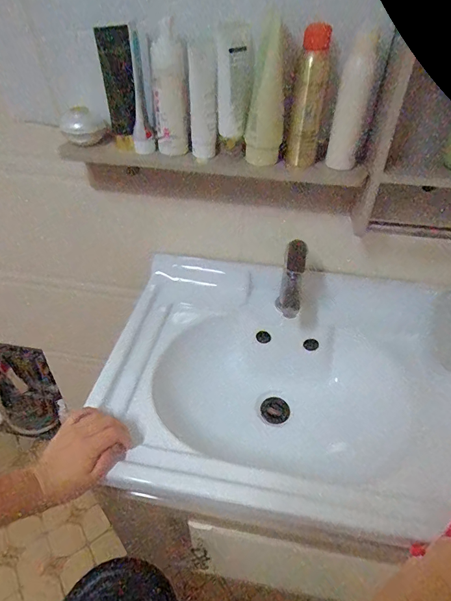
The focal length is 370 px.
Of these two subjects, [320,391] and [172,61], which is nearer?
[172,61]

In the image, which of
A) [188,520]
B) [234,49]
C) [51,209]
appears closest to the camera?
[234,49]

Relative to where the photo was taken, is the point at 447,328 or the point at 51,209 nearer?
the point at 447,328

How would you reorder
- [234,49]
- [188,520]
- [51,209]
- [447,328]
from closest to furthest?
[234,49]
[188,520]
[447,328]
[51,209]

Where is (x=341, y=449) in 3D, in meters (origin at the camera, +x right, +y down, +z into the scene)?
(0.212, 0.272, 0.682)

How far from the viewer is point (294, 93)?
51.7cm

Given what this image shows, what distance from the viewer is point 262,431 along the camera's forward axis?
732 millimetres

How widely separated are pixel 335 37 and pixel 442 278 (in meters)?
0.410

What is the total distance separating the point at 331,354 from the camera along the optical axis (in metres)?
0.739

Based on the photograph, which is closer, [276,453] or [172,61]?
[172,61]

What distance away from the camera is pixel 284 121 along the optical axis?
54.2 centimetres

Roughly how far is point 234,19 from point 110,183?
1.039 feet

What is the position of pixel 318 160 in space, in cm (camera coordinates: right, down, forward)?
(14.3, -21.5, 57.5)

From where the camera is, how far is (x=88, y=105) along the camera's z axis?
1.850ft

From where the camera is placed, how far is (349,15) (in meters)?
0.457

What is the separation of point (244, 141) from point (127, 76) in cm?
19.0

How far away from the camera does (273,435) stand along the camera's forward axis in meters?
0.728

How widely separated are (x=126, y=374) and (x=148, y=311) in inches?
5.32

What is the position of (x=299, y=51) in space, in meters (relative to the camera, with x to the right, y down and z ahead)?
(0.095, -0.323, 0.484)

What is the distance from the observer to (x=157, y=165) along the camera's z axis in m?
0.618

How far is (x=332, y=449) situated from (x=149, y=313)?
42.1 centimetres

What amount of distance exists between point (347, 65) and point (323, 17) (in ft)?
0.212

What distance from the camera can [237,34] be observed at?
0.477 m
